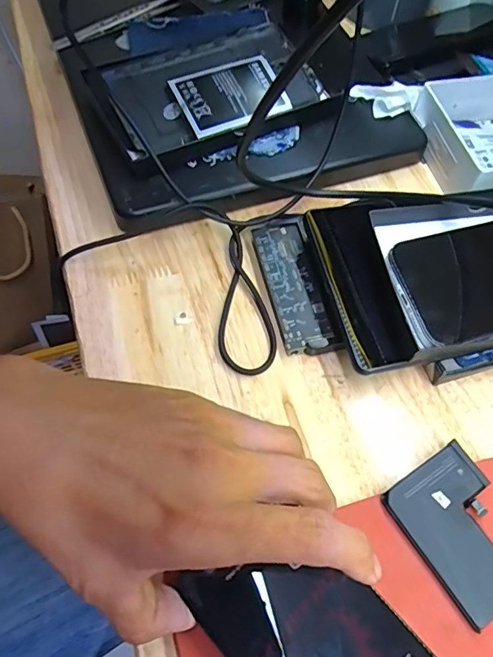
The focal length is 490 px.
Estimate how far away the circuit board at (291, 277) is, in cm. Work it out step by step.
Edge pixels: (276, 220), (319, 354)
Physical span: about 9.6 cm
Apparent span = sqrt((319 - 276)^2 + (354 - 220)^2) = 141 px
Distance from the camera = focal length * physical span / apparent span = 490 * 9.6 / 141 = 33.4 cm
